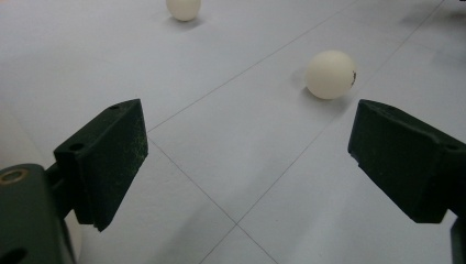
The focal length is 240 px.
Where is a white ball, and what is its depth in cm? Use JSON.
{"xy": [331, 73], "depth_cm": 18.5}
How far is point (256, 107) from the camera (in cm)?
19.9
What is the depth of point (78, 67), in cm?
21.7
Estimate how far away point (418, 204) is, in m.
0.068
